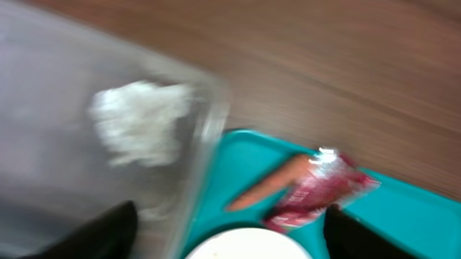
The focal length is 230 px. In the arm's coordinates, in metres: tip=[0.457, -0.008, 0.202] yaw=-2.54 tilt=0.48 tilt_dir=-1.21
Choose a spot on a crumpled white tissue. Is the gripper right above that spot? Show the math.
Crumpled white tissue: pixel (138, 131)
Spot straight below the gripper: (210, 158)
Gap right in the picture ≈ -0.089 m
Gap up in the picture ≈ 0.033 m
Picture right, in the arm's axes = (cos(yaw), sin(yaw)) = (cos(-2.54), sin(-2.54)) = (-0.824, -0.566)
Picture up, in the arm's axes = (-sin(yaw), cos(yaw)) = (0.566, -0.824)
Move = gap right × picture right + gap up × picture up = -0.089 × (-0.824, -0.566) + 0.033 × (0.566, -0.824) = (0.092, 0.023) m
New position = tip + move = (0.457, -0.008) + (0.092, 0.023) = (0.549, 0.015) m
Length of the move = √(0.092² + 0.023²) = 0.095 m
Lined up (within 0.02 m)? 0.095 ≥ 0.02, so no
